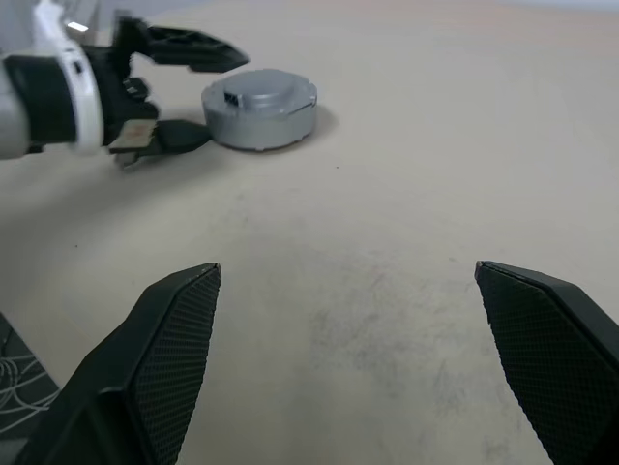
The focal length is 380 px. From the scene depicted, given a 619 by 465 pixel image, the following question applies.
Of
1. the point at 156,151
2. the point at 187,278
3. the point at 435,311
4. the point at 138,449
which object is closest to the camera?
the point at 138,449

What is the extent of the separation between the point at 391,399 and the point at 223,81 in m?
0.262

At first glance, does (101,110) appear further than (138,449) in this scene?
Yes

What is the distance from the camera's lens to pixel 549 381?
0.238ft

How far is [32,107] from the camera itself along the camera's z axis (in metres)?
0.198

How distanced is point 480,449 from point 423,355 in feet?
0.139

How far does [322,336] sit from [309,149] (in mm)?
164

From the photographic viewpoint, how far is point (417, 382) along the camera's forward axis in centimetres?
16.6

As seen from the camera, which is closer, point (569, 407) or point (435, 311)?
point (569, 407)

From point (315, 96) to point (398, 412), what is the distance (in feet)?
0.756

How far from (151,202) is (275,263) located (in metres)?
0.103

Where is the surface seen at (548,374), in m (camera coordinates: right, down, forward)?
(0.046, 0.027, 0.073)

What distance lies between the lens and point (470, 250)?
0.222 metres

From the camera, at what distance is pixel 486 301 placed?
9.7 centimetres

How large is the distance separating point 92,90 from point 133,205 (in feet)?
0.249

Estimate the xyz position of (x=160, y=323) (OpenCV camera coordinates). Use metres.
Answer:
(-0.026, 0.016, 0.068)

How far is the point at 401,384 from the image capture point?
0.545 feet

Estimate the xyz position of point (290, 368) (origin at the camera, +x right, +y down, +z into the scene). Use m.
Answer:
(-0.007, 0.061, 0.173)

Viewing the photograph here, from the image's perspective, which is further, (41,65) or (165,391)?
(41,65)

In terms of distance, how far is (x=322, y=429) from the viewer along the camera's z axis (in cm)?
15.3

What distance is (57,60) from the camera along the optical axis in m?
0.207

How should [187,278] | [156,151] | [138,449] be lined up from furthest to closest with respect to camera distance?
[156,151]
[187,278]
[138,449]

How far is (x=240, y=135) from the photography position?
11.42 inches
